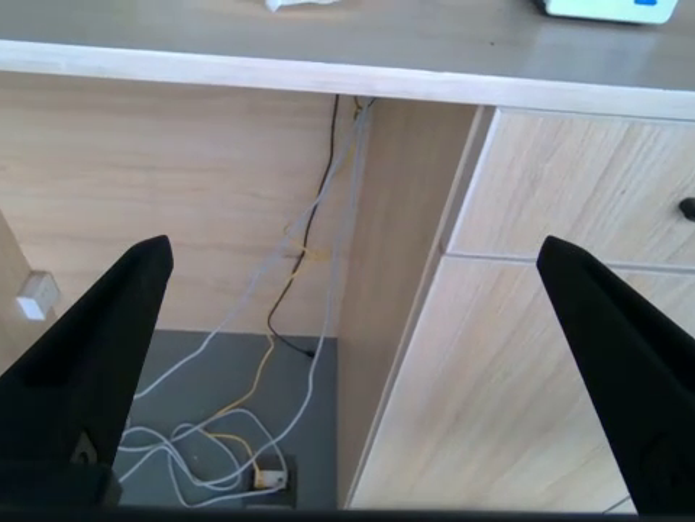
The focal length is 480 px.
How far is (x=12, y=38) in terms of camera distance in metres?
0.264

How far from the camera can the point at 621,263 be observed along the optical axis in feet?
1.282

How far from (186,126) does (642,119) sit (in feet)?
2.383

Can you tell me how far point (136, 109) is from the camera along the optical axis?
0.820m

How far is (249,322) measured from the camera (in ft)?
4.061

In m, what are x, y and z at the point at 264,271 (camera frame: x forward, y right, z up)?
(1.105, -0.187, -0.027)

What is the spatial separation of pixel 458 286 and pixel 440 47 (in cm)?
18.7

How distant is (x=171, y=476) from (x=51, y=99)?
0.784m

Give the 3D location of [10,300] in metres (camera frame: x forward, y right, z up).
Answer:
(1.021, -0.728, -0.087)

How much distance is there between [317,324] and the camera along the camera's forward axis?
4.055ft

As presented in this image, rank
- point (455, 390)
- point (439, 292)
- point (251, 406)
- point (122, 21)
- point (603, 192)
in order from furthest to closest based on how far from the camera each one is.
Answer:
point (251, 406) → point (455, 390) → point (439, 292) → point (603, 192) → point (122, 21)

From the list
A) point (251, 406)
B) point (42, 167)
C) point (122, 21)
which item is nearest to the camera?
point (122, 21)

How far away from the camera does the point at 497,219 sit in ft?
1.164

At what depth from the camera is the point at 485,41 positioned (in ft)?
1.054

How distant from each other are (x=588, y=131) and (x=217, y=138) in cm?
68.6

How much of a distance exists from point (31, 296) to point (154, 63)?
100.0 cm

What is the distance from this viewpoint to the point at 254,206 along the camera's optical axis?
971 mm

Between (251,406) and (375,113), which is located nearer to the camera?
(375,113)

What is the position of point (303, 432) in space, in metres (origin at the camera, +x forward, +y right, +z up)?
(1.108, -0.099, -0.397)

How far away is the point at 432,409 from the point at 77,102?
29.63 inches

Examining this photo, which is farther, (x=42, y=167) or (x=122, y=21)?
(x=42, y=167)

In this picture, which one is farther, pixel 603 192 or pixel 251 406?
pixel 251 406

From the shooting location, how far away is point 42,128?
84.5 centimetres
